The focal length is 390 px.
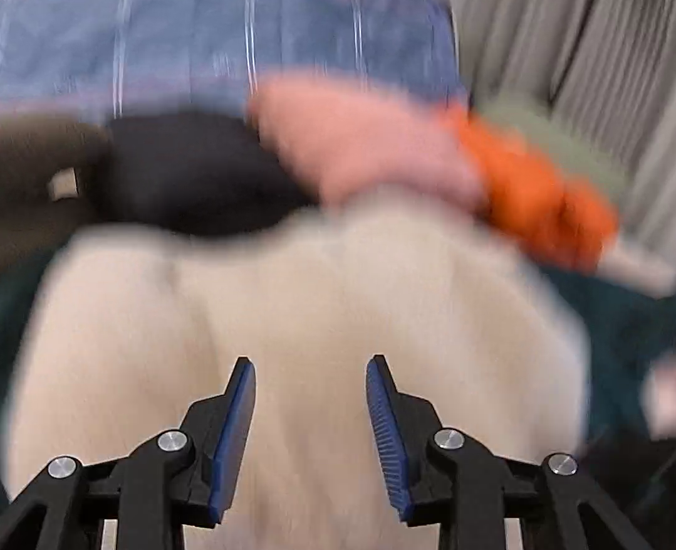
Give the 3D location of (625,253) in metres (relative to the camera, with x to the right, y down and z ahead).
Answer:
(0.537, -0.040, 0.571)

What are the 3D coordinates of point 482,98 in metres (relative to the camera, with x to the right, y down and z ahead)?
(0.557, -0.667, 1.289)

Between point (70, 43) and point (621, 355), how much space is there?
41.75 inches

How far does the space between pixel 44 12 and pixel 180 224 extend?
0.80 metres

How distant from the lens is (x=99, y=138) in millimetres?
287

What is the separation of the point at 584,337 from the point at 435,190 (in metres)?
0.20

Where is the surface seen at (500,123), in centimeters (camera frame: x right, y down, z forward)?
(52.5, -47.7, 108.8)

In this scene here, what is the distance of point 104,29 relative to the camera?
60.3 centimetres

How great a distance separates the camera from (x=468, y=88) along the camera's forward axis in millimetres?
1275

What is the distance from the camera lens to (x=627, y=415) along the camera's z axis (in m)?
0.23

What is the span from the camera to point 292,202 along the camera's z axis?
332mm

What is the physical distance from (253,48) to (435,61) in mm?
559

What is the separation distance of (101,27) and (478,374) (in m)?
0.93

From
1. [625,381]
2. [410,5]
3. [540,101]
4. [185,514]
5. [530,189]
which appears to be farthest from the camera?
[540,101]

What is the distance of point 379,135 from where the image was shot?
0.36 m

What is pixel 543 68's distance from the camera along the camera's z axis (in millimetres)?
1072

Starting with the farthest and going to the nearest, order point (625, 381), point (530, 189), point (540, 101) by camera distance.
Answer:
1. point (540, 101)
2. point (530, 189)
3. point (625, 381)

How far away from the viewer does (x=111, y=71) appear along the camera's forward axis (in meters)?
0.63

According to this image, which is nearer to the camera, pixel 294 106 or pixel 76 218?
pixel 76 218

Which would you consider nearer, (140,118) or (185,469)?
(185,469)

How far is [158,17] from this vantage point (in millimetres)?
658

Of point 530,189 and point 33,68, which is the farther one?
point 33,68
